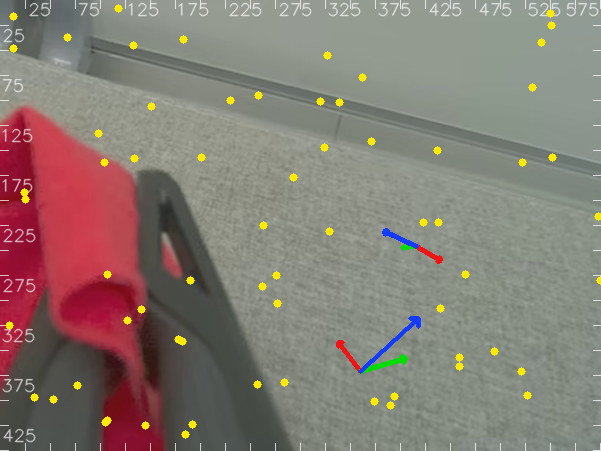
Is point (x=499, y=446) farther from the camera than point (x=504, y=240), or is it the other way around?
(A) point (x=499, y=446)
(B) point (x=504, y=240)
B
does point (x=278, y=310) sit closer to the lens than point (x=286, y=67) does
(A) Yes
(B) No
A
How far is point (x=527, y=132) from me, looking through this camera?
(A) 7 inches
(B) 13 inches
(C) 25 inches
C
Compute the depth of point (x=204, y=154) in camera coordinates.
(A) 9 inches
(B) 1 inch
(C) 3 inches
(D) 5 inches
A
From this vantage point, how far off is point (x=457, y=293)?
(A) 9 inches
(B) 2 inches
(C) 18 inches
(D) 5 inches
A
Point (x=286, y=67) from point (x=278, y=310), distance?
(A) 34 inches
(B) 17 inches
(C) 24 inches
B
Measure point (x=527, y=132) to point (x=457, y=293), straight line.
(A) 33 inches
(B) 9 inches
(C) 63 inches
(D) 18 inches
D
